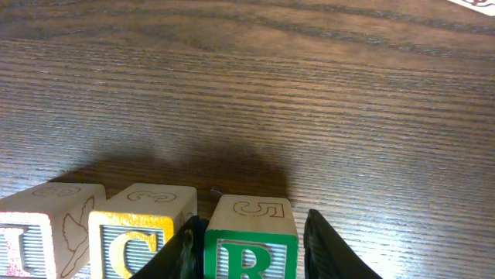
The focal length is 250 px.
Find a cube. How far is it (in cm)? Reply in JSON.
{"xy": [251, 239], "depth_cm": 7.6}
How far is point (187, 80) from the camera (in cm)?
10.5
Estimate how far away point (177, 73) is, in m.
0.10
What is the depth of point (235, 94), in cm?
10.4
